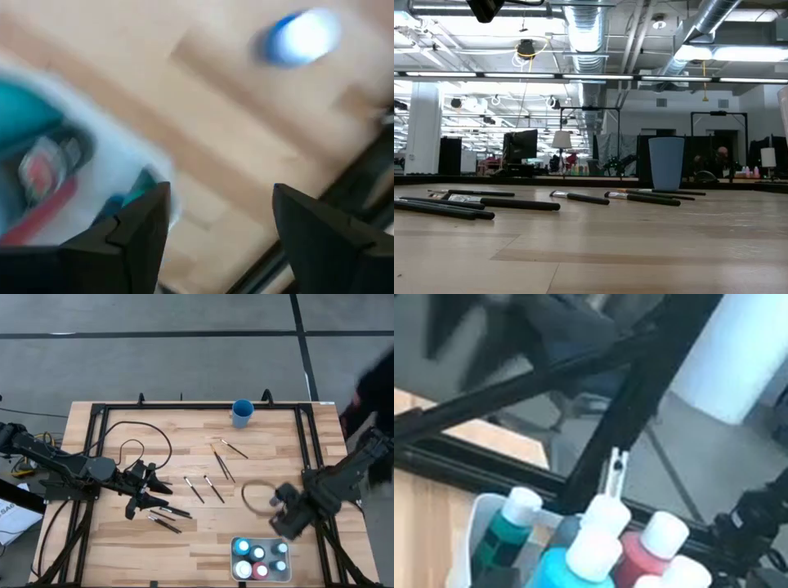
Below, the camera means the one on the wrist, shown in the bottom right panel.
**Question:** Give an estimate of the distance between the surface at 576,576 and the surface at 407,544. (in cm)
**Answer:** 23.9cm

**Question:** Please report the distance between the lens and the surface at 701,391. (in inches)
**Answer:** 162.5in

